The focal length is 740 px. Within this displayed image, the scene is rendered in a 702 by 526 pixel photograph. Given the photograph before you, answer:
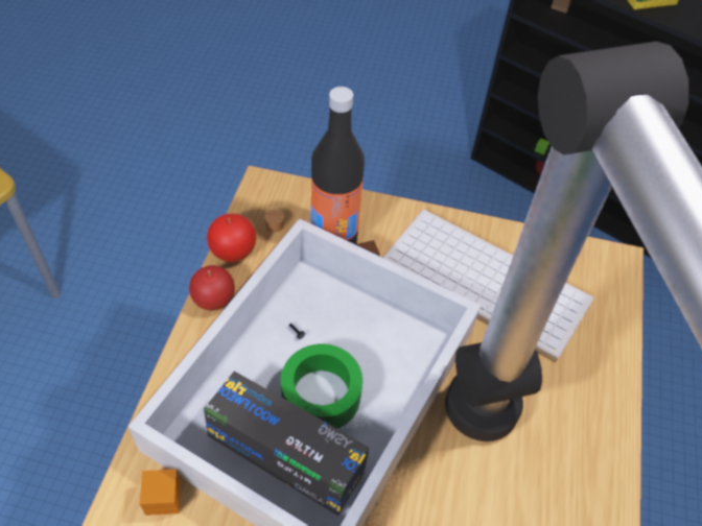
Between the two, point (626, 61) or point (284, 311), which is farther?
point (284, 311)

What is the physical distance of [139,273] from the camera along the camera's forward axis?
215.2 centimetres

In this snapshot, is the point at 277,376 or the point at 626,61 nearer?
the point at 626,61

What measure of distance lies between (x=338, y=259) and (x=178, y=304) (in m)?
1.09

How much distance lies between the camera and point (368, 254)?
1.09 meters

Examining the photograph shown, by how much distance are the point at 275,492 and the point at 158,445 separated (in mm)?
162

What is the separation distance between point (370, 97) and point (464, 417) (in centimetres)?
187.0

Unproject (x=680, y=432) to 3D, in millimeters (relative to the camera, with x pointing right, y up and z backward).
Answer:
(844, -436, -1939)

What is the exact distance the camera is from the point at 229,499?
89.5 cm

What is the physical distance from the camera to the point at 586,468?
3.239 ft

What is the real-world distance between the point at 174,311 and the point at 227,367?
108.5 centimetres

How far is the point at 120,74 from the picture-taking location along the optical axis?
2.69m

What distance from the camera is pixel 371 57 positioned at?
110.50 inches

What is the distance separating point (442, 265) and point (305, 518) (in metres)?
0.44

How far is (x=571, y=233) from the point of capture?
2.247 feet

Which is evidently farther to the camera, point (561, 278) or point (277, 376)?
point (277, 376)

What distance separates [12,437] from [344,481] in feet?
4.23

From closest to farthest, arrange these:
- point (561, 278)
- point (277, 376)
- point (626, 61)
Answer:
1. point (626, 61)
2. point (561, 278)
3. point (277, 376)

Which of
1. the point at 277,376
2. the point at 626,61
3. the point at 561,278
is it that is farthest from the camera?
the point at 277,376

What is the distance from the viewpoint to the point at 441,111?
2.64 m

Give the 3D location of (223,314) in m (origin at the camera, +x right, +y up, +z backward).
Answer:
(-0.177, -0.071, -1.012)

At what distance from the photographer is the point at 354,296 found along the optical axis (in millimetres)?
1129

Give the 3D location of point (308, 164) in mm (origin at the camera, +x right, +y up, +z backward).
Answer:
(-141, 328, -2454)
